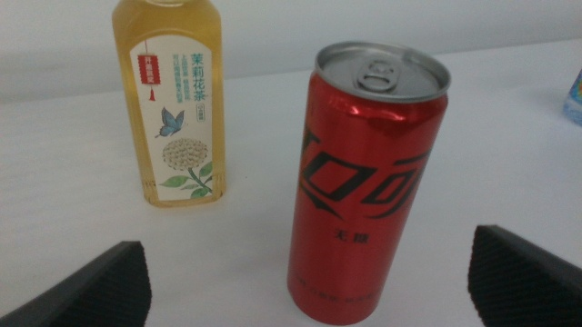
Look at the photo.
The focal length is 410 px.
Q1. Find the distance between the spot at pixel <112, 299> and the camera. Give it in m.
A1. It's about 0.098 m away.

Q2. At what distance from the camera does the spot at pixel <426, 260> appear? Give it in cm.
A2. Roughly 28.3 cm.

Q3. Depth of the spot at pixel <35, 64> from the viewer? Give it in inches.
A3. Its depth is about 17.0 in.

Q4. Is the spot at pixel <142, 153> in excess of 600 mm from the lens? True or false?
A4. False

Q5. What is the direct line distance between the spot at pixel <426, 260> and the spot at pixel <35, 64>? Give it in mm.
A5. About 428 mm, straight-line.

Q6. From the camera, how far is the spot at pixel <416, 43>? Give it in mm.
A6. It's 600 mm away.

